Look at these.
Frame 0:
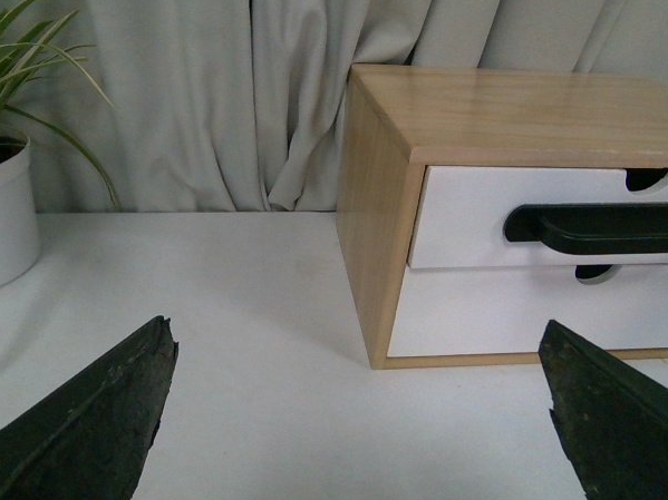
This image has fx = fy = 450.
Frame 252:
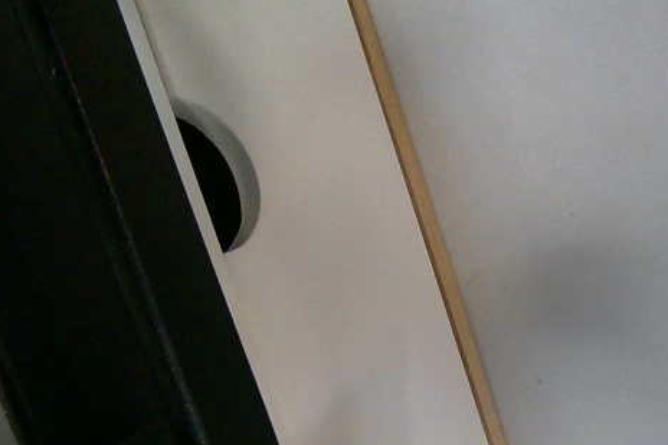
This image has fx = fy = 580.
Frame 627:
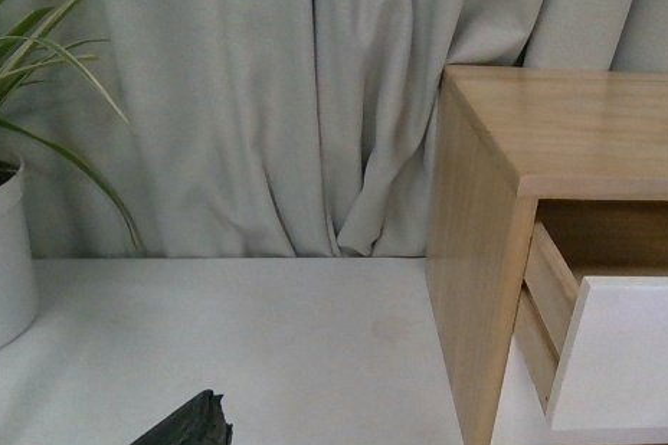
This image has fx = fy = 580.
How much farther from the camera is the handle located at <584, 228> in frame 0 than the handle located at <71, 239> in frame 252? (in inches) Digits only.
8.4

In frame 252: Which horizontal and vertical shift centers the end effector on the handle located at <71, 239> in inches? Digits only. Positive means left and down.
[+2.3, -1.4]

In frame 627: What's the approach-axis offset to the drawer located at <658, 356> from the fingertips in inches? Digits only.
4.4

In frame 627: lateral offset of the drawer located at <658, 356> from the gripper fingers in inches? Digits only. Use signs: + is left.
-3.8

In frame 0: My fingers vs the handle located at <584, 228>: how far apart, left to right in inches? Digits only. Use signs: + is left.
-6.8

